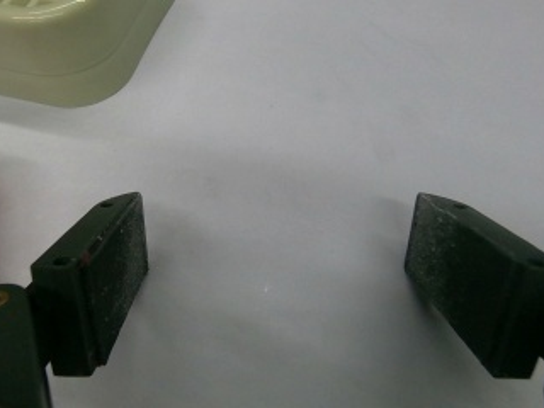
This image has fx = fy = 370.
For this image, is the camera closer to the spot at 104,24 or not, when compared with the spot at 255,379? Yes or no?
=> No.
How far off is the spot at 255,247 from whoever took this picture?
=> 0.106m.
Please tell me the depth of the dish @ 31,46 as seen from the camera.
=> 0.104m.
What depth would a depth sensor at the camera report for the spot at 77,82?
=> 0.117m.
Estimate, in the real 3D scene, the distance from the spot at 104,24 to the dish @ 31,46.
=> 0.023m.
Camera-to-spot at 529,291 range?
=> 0.064m.
Camera-to-spot at 468,177 range?
=> 0.123m.
The spot at 495,158 — depth?
=> 0.127m.
